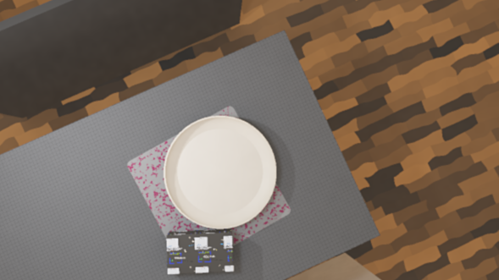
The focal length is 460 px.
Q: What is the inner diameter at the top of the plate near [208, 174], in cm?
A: 26.9
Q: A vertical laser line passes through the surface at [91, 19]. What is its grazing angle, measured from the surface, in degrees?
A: 0
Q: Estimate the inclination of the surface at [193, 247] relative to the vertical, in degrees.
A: 90
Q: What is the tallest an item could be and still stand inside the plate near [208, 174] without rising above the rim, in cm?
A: 3.0
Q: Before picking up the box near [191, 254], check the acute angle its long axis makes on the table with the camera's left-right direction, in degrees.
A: 3
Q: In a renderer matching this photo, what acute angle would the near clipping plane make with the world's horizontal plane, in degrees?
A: 4
